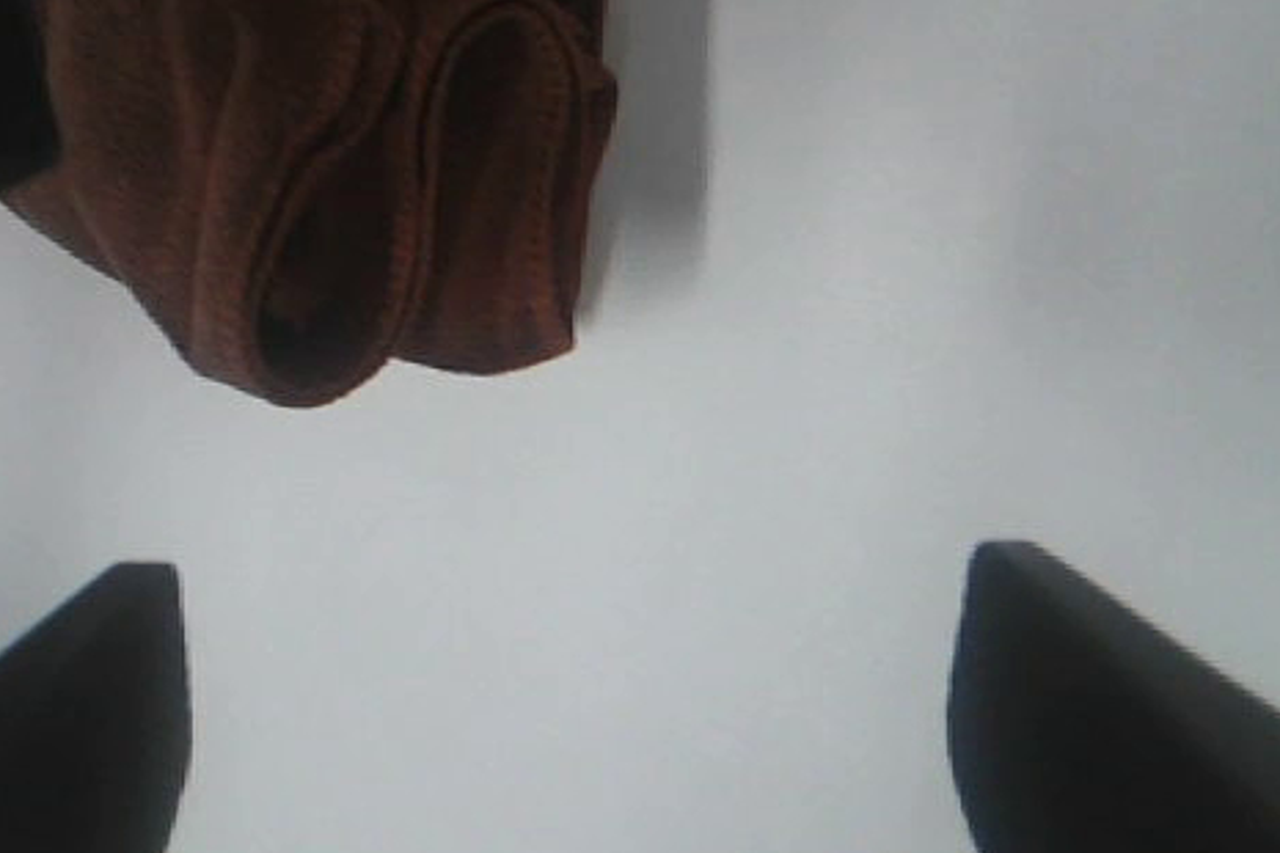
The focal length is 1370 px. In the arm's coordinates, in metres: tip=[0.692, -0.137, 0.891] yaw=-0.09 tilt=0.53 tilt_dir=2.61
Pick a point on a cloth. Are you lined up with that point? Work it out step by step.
Cloth: pixel (334, 89)
Spot straight below the gripper: (916, 371)
Gap right in the image ≈ -0.074 m
Gap up in the image ≈ 0.050 m
Image right, in the arm's axes = (cos(yaw), sin(yaw)) = (cos(-0.09), sin(-0.09)) = (0.996, -0.090)
Image up, in the arm's axes = (-sin(yaw), cos(yaw)) = (0.090, 0.996)
Move = gap right × image right + gap up × image up = -0.074 × (0.996, -0.090) + 0.050 × (0.090, 0.996) = (-0.069, 0.056) m
Target = tip + move = (0.692, -0.137) + (-0.069, 0.056) = (0.623, -0.081) m
Length of the move = √((-0.069)² + 0.056²) = 0.089 m
Lined up (within 0.02 m)? 0.089 ≥ 0.02, so no
